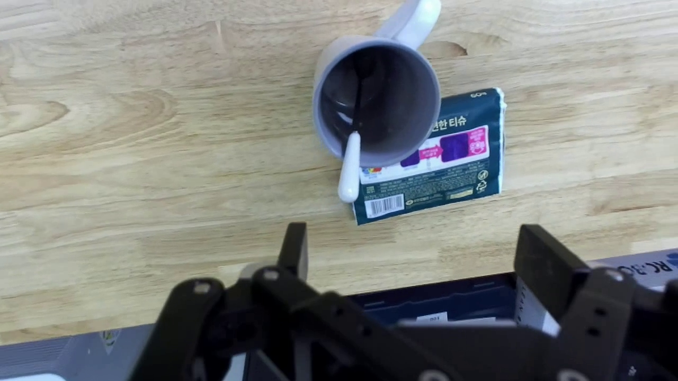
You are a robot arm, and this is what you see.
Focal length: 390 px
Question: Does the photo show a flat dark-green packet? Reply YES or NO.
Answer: YES.

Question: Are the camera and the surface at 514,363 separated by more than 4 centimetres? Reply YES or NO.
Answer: YES.

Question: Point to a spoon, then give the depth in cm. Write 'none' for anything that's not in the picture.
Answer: 349,166, 25 centimetres

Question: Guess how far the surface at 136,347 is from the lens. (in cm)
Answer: 105

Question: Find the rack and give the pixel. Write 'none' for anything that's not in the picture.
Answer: none

